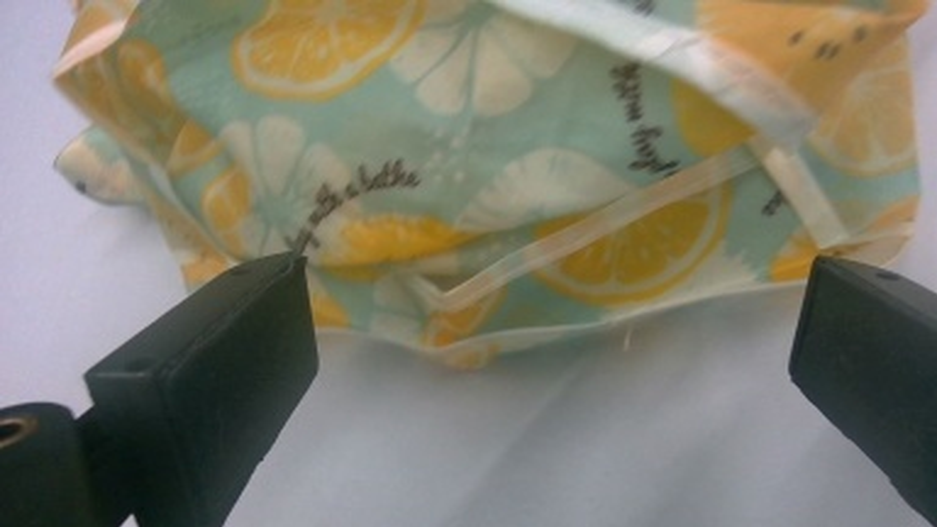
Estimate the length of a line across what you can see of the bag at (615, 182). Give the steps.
Physical size ≈ 25.5 cm
Edge pixels: (71, 182), (916, 182)
Apparent size = 916 - 71 = 845 px
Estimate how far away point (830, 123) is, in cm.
12.8
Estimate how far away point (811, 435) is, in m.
0.12
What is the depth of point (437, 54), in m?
0.11
